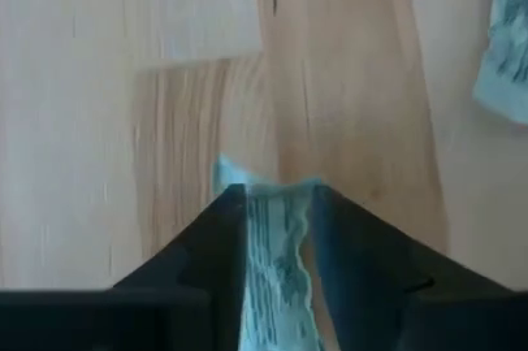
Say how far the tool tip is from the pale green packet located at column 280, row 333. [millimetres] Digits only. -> 36
